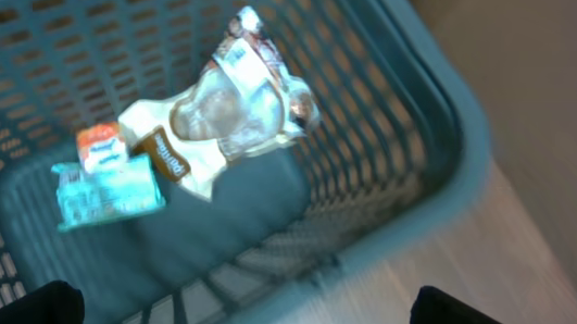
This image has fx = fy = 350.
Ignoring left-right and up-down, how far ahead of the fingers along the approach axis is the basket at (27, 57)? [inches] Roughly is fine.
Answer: 10 inches
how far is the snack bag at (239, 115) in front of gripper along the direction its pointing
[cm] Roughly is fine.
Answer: 32 centimeters
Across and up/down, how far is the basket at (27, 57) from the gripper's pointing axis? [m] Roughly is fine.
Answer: left 0.18 meters, then up 0.03 meters
